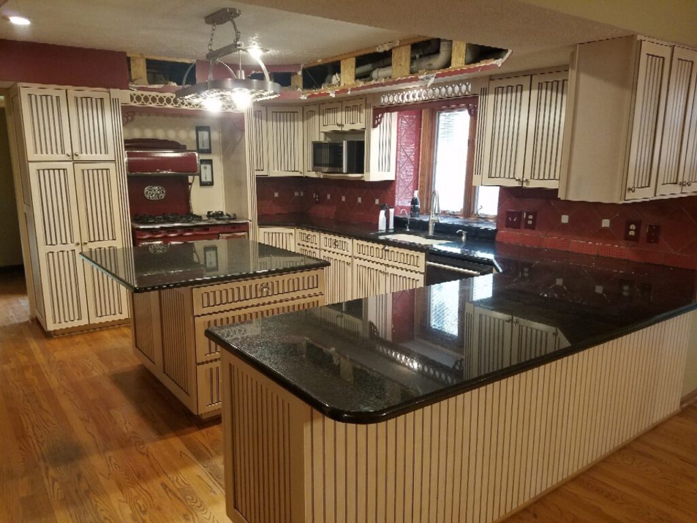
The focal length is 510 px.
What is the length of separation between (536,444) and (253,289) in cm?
170

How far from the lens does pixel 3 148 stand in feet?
22.0

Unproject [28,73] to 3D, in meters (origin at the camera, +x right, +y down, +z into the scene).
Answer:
(-2.57, -1.51, 4.09)

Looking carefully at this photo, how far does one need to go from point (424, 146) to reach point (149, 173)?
2.64 meters

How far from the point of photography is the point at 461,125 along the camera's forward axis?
4.65 meters

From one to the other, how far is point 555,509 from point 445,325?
101cm

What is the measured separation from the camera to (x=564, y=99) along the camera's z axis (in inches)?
127

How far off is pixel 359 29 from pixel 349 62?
3.08 ft

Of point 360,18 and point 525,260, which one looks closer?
point 360,18

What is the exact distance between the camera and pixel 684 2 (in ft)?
8.17

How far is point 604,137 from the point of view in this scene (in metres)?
2.54

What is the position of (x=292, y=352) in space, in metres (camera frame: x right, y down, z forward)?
(-0.19, 0.31, 1.72)

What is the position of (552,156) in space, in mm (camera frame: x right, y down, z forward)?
(1337, -685, 3338)

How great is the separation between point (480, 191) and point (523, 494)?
2.93m

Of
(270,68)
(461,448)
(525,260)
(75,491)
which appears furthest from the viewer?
(270,68)

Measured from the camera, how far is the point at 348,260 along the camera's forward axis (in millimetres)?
4848

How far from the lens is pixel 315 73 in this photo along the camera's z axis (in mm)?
5133

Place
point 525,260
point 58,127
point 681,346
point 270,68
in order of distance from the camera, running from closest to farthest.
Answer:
point 681,346, point 525,260, point 58,127, point 270,68

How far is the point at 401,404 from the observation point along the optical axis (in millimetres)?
1371

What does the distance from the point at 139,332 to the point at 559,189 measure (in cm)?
290

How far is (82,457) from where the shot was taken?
2.67 m

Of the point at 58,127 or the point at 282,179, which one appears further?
the point at 282,179
